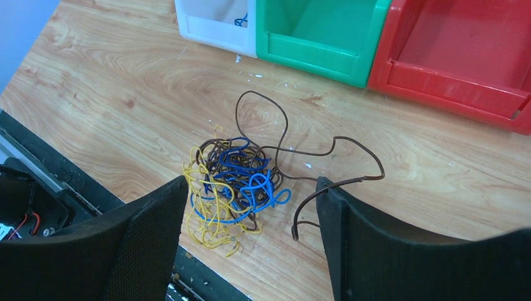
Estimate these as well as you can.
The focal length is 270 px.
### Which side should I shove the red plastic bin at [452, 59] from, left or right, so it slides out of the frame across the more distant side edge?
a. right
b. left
a. right

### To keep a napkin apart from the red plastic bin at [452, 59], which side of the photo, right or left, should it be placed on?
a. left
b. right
a. left

